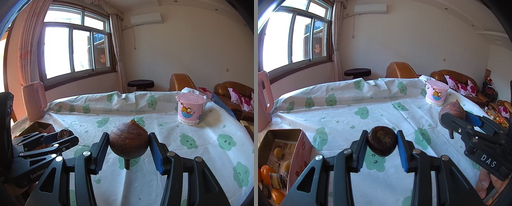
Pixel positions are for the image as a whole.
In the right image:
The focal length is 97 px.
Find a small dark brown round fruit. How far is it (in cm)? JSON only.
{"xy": [382, 141], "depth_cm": 10.1}
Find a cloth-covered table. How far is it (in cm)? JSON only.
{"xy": [347, 114], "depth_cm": 27.7}
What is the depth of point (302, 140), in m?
0.128
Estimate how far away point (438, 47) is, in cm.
192.4
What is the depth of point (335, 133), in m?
0.204
